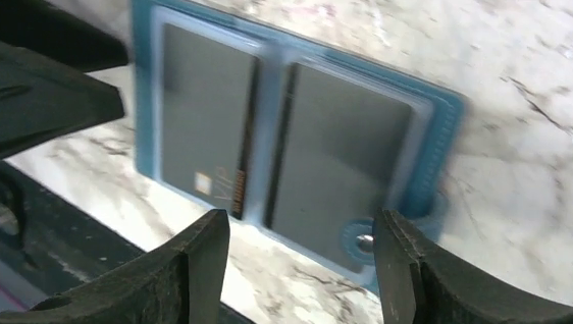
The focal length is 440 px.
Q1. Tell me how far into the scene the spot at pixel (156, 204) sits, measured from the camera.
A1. 27.6 centimetres

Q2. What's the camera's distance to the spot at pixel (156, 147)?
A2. 24.8 centimetres

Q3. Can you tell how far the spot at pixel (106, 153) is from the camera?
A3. 28.0 centimetres

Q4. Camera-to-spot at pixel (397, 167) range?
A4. 17.6 centimetres

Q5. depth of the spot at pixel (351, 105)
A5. 17.5 centimetres

